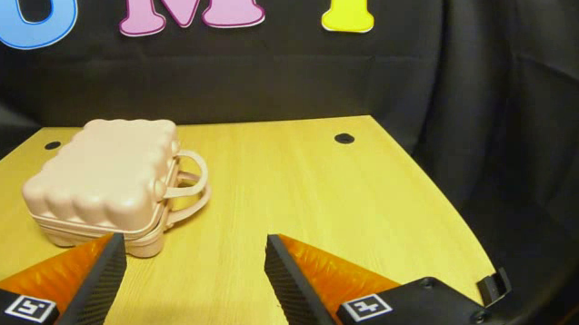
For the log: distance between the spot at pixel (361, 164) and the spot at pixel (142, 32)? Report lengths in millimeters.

roughly 645 mm

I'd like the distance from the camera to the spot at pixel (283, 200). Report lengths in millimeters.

It's roughly 577 mm from the lens.

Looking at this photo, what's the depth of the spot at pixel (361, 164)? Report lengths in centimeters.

The spot at pixel (361, 164) sits about 69.3 cm away.

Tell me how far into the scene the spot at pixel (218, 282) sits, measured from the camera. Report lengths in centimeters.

It's roughly 39.0 cm from the lens.

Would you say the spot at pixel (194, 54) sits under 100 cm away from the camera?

Yes

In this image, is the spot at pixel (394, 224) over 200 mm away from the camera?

Yes

